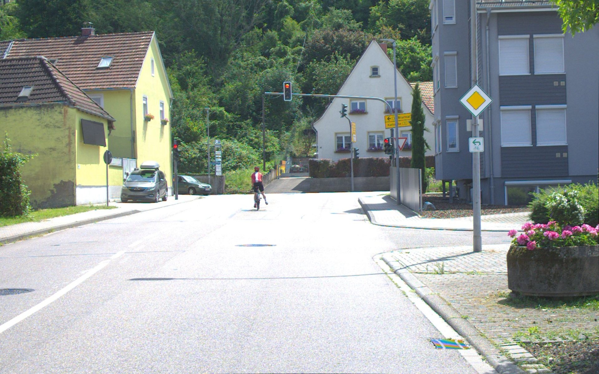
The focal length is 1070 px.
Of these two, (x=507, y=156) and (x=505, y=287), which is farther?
(x=507, y=156)

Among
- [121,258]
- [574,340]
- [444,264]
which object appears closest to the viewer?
[574,340]

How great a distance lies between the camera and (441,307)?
11.5 metres

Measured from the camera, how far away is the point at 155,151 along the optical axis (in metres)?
60.9

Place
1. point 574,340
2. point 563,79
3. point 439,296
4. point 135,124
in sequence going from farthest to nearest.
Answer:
point 135,124, point 563,79, point 439,296, point 574,340

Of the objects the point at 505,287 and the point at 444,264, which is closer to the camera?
the point at 505,287

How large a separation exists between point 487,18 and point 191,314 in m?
31.3

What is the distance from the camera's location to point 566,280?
1088cm

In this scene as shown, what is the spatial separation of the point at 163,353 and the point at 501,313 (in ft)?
12.1

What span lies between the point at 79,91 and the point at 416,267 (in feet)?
118

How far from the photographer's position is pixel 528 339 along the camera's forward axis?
9160mm

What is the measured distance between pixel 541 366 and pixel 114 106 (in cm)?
5312

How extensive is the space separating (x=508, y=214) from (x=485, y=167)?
10094 mm

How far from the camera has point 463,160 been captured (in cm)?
4403

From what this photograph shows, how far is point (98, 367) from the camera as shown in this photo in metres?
8.36

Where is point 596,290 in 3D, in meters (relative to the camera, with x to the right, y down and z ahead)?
(3.03, 1.08, 10.85)

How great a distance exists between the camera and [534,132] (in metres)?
39.5

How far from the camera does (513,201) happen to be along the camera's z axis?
39593mm

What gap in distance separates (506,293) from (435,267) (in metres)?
3.77

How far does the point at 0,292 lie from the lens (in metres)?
14.2

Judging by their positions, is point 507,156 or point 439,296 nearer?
point 439,296

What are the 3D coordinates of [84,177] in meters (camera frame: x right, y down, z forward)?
(-9.65, -0.25, 48.31)

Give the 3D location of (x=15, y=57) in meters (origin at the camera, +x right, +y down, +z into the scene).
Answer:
(-16.81, -7.43, 63.64)
